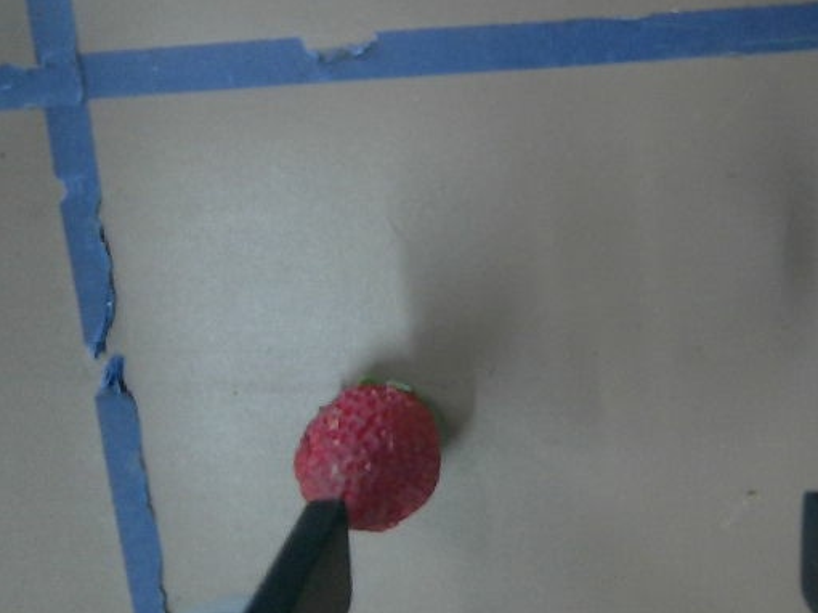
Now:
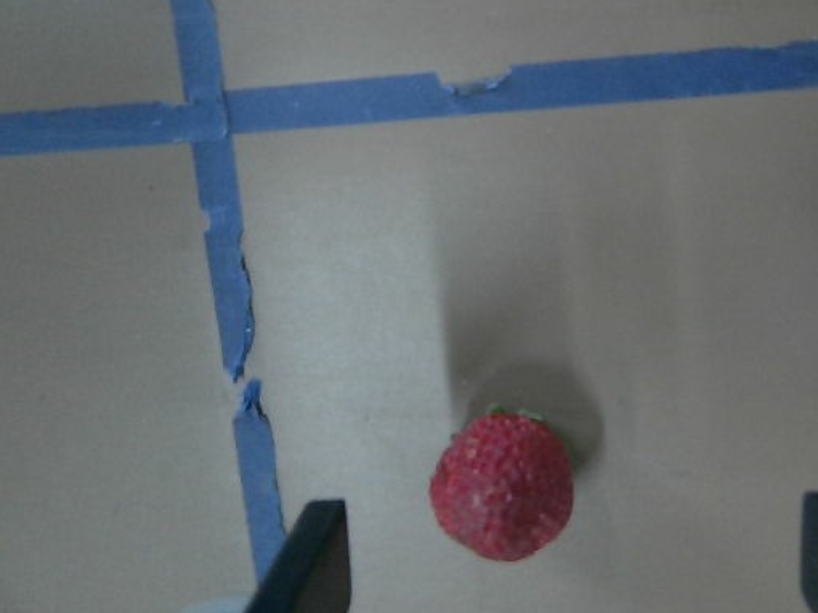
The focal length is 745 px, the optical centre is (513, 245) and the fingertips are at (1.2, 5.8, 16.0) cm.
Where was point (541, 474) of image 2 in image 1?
[404, 443]
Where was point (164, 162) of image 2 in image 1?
[15, 129]
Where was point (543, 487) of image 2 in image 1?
[406, 456]
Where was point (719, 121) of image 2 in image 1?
[584, 91]
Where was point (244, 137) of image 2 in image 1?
[101, 102]
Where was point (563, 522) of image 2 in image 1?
[428, 491]
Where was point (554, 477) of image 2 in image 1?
[418, 446]
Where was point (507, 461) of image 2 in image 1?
[369, 430]
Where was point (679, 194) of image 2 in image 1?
[546, 165]
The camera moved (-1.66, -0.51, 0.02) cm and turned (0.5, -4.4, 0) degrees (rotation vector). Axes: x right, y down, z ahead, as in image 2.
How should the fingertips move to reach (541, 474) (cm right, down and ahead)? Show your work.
Same point in image 1: (404, 443)
Lens distortion: small
Corrected for the turn = (404, 443) rotated by (-0.5, 4.4, 0) degrees = (462, 448)
Parallax in x = 462 - 541 = -79 px
Pixels from centre = 462 - 513 = -51 px
Depth = (focal length * move right - pixels from centre * move ahead) / parallax = (745 * (-1.66) - (-51) * 0.02) / (-79) = (-1236.7 - (-1.02)) / (-79) = -1235.68 / (-79) = 15.6 cm
Right of the camera = (x - centre x) * depth / focal length = (541 - 513) * 15.6 / 745 = 0.6 cm
Down from the camera = (y - centre y) * depth / focal length = (474 - 245) * 15.6 / 745 = 4.8 cm
Offset = (right, down, depth) - fingertips = (0.6, 4.8, 15.6) - (1.2, 5.8, 16.0) = (-0.6, -1.0, -0.4) cm
Between the fingers? yes
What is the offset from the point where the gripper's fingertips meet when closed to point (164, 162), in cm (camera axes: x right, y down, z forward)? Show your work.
Same point in image 1: (15, 129)
Lens distortion: small
Corrected for the turn = (15, 129) rotated by (-0.5, 4.4, 0) degrees = (94, 141)
Parallax in x = 94 - 164 = -70 px
Pixels from centre = 94 - 513 = -419 px
Depth = (focal length * move right - pixels from centre * move ahead) / parallax = (745 * (-1.66) - (-419) * 0.02) / (-70) = (-1236.7 - (-8.38)) / (-70) = -1228.32 / (-70) = 17.5 cm
Right of the camera = (x - centre x) * depth / focal length = (164 - 513) * 17.5 / 745 = -8.2 cm
Down from the camera = (y - centre y) * depth / focal length = (162 - 245) * 17.5 / 745 = -1.9 cm
Offset = (right, down, depth) - fingertips = (-8.2, -1.9, 17.5) - (1.2, 5.8, 16.0) = (-9.4, -7.7, 1.5) cm
Between the fingers? no
